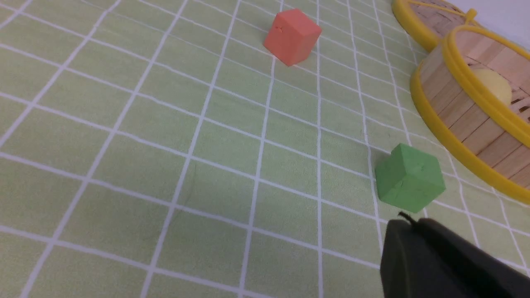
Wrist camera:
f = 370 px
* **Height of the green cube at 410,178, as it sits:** 3 centimeters
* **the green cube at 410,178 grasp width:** 5 centimeters
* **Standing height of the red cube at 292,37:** 4 centimeters
